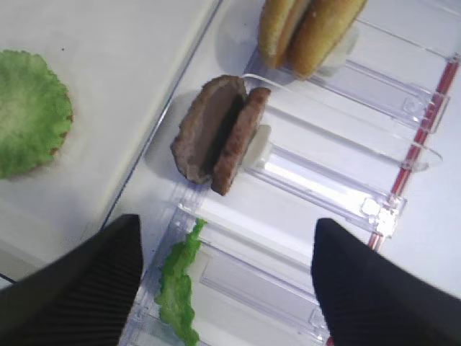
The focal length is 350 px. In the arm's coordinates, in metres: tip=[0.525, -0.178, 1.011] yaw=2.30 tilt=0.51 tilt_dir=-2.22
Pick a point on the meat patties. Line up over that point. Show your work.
Meat patties: pixel (220, 134)
Going straight down, the gripper lands at: (253, 216)
Error right in the image ≈ -0.023 m
Error up in the image ≈ 0.065 m
Image right, in the arm's axes = (cos(yaw), sin(yaw)) = (cos(2.30), sin(2.30)) = (-0.666, 0.746)
Image up, in the arm's axes = (-sin(yaw), cos(yaw)) = (-0.746, -0.666)
Move = error right × image right + error up × image up = -0.023 × (-0.666, 0.746) + 0.065 × (-0.746, -0.666) = (-0.033, -0.060) m
Target = tip + move = (0.525, -0.178) + (-0.033, -0.060) = (0.492, -0.238) m
Distance to move = √((-0.033)² + (-0.060)²) = 0.068 m
Lined up before moving (within 0.02 m)? 0.068 ≥ 0.02, so no
